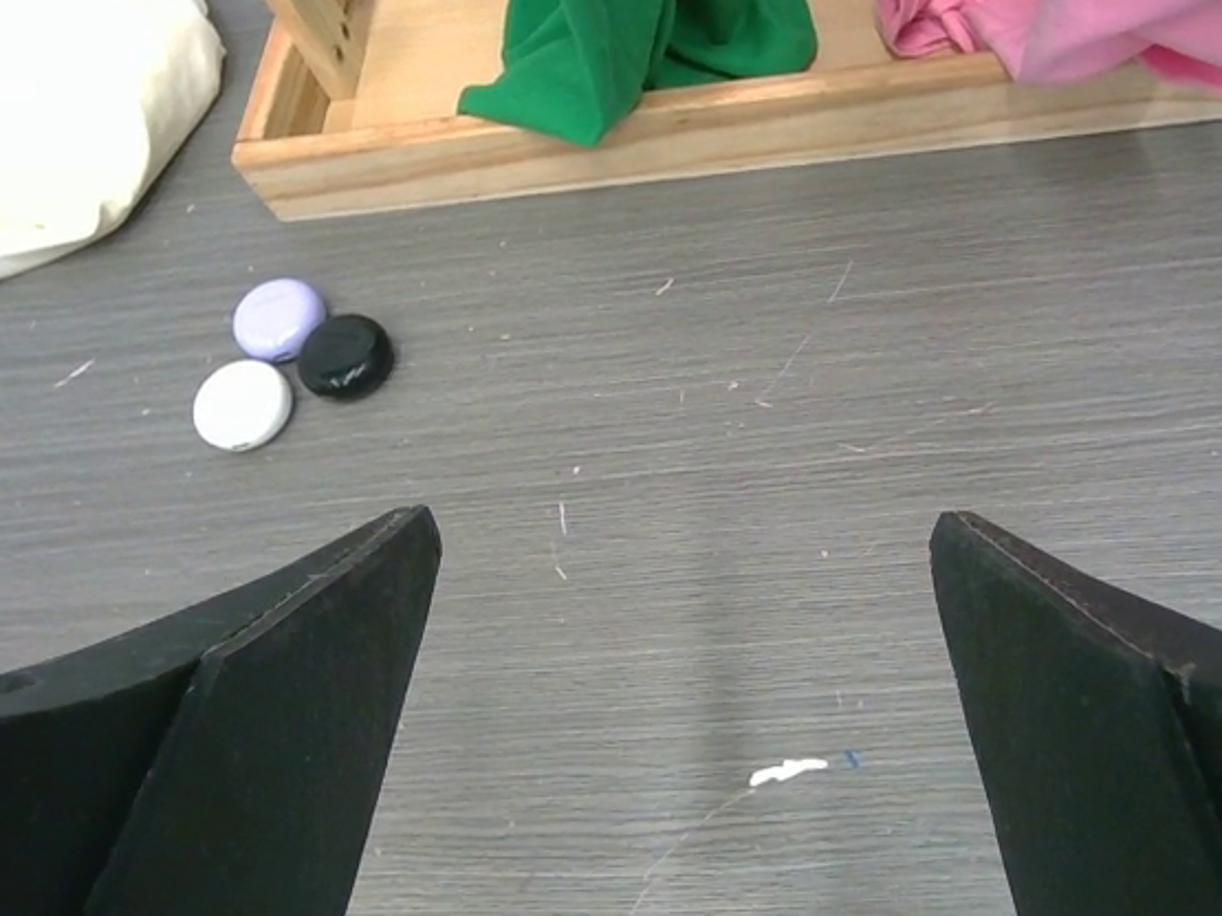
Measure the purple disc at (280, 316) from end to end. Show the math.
Physical size ~ 4.9 cm
Edge pixels: (246, 351), (311, 286)
Apparent size = sqrt((311 - 246)**2 + (351 - 286)**2) = 92 px
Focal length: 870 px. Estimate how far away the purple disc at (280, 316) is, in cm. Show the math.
Distance from the camera = focal length * physical size / apparent size = 870 * 4.9 / 92 = 46.3 cm
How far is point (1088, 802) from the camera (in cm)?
9.2
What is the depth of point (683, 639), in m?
0.374
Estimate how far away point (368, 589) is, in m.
0.123
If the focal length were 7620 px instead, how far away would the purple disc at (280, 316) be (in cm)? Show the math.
Distance from the camera = focal length * physical size / apparent size = 7620 * 4.9 / 92 = 405.8 cm
